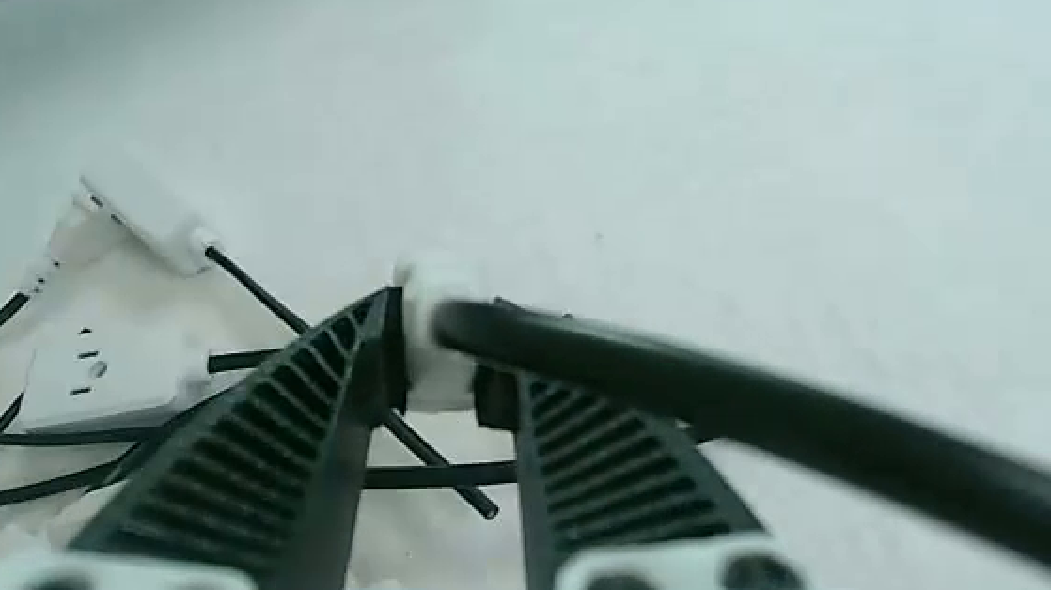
**Question:** If the photo were a map with north at the top, would the white plug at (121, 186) be north of the white outlet block at (94, 376)?
**Answer:** Yes

**Question:** Which of the white outlet block at (94, 376) or the white plug has the larger y coordinate if y increases downward in the image?
**Answer:** The white outlet block

**Question:** A hand reaching in from which edge of the photo is more likely to knock the white plug, right or left?
**Answer:** Left

